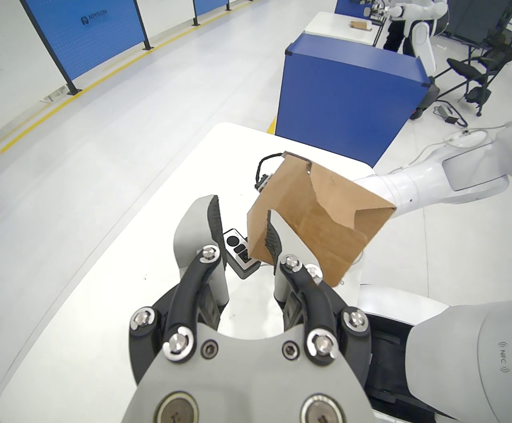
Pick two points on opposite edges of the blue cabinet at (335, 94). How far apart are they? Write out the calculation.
Actual size ~ 61.3 cm
Endpoints: (282, 78), (408, 117)
Size in pixels = sqrt((408 - 282)**2 + (117 - 78)**2) = 132 px
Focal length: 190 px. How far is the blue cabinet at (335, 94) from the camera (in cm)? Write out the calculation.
Distance = focal length * actual size / size in pixels = 190 * 61.3 / 132 = 88.2 cm
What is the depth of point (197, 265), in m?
0.086
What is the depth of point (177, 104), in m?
2.028
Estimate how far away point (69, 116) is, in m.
1.936
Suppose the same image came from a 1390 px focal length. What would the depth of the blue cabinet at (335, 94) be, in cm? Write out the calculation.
Distance = focal length * actual size / size in pixels = 1390 * 61.3 / 132 = 645.5 cm
